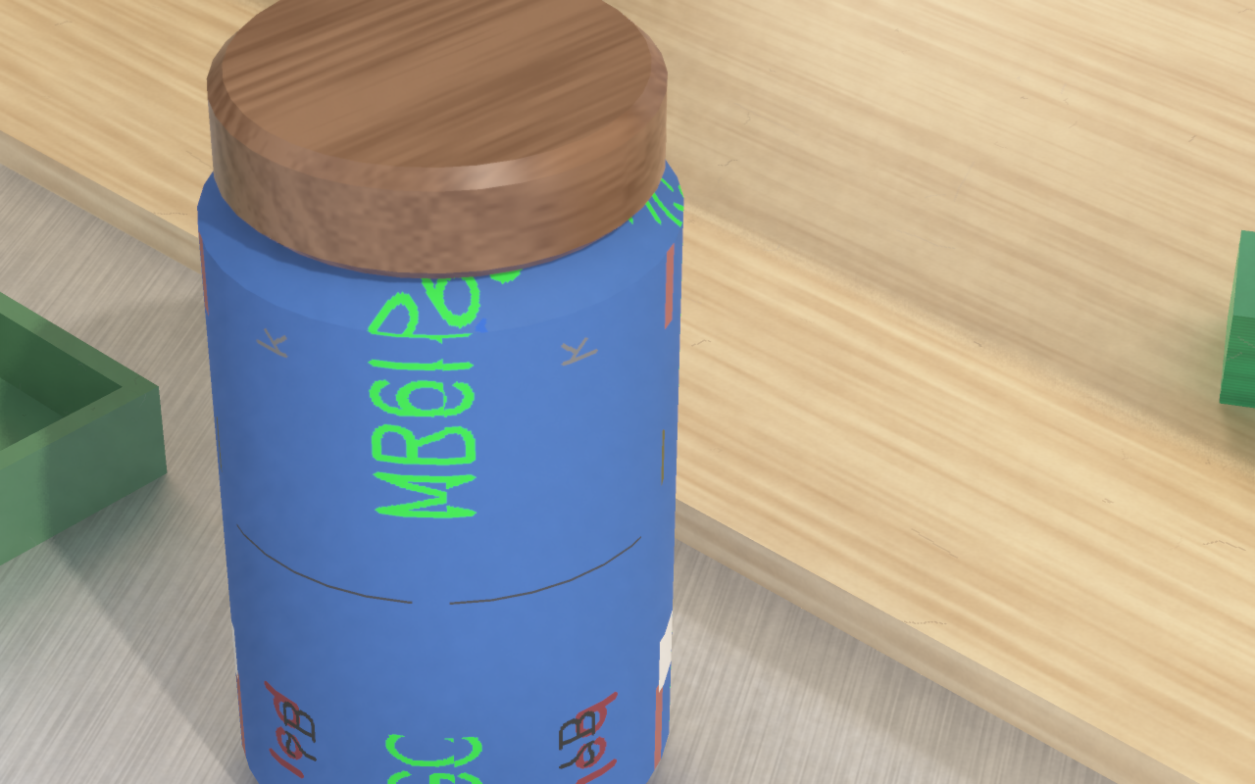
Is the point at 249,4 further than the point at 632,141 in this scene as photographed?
Yes

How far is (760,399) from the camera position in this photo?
1.536 ft

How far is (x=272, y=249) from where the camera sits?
13.36 inches

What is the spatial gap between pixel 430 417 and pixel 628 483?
0.03m

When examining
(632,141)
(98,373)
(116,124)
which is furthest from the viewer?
(116,124)

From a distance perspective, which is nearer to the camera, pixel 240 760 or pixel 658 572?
pixel 658 572

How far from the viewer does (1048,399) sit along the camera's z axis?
1.539 ft

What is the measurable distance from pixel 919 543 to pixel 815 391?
43 millimetres

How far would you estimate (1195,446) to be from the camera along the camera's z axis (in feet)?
1.50

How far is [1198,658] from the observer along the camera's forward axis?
415 mm

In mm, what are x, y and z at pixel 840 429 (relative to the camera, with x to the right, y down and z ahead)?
(35, 6, 461)

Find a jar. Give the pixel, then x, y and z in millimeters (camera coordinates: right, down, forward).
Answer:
(445, 389), at (-22, 0, 336)

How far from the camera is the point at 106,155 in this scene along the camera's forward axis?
532 mm

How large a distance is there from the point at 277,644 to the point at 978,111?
0.23 meters

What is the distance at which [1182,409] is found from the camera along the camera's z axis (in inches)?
18.40

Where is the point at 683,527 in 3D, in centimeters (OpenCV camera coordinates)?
(0.9, 2.1, 44.7)

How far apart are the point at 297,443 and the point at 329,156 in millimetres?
40

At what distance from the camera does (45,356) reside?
465 millimetres
